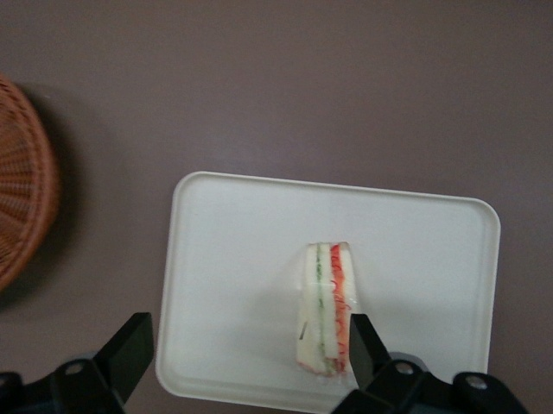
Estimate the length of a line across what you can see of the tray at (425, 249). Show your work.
Physical span ≈ 38.2 cm
Edges: (164, 283), (491, 315)
Apparent span = √((491 − 164)² + (315 − 283)²) = 329 px
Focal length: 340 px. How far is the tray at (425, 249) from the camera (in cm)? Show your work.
Distance = focal length × physical span / apparent span = 340 × 38.2 / 329 = 39.5 cm
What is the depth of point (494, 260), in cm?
38.4
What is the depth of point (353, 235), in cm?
39.4
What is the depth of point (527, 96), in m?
0.392
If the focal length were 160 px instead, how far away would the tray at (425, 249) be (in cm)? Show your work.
Distance = focal length × physical span / apparent span = 160 × 38.2 / 329 = 18.6 cm
